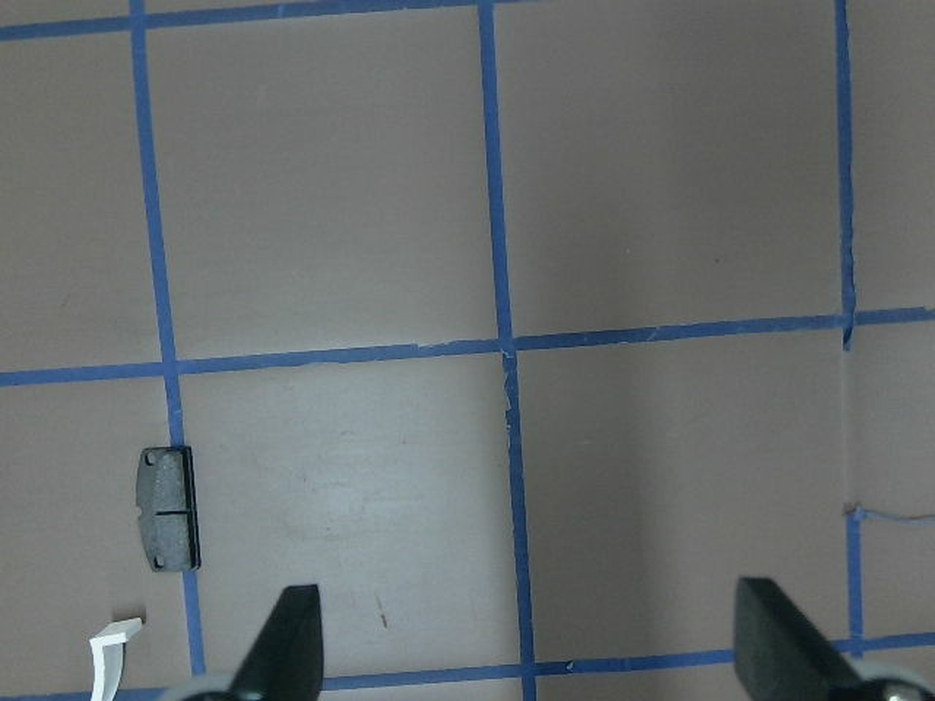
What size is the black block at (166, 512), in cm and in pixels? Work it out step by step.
Real size: about 8.8 cm
Endpoints: (161, 447), (172, 571)
Size in pixels = sqrt((172 - 161)^2 + (571 - 447)^2) = 124 px
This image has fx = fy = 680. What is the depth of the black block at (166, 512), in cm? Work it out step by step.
Distance = focal length * real size / size in pixels = 680 * 8.8 / 124 = 48.3 cm
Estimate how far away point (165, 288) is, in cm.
47.6
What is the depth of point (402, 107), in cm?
46.8
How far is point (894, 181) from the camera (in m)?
0.472
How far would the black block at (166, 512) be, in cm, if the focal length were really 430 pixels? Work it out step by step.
Distance = focal length * real size / size in pixels = 430 * 8.8 / 124 = 30.5 cm
